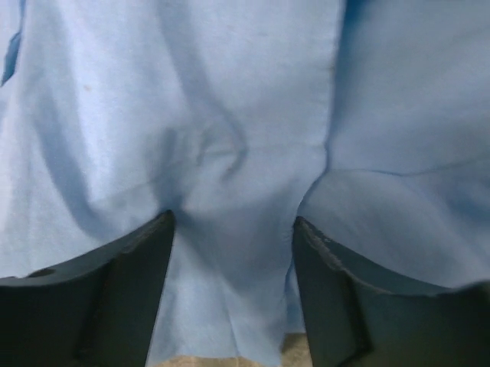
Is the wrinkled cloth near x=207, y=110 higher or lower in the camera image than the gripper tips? Higher.
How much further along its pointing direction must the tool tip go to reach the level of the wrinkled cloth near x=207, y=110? 1 in.
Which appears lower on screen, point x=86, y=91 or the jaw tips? The jaw tips.
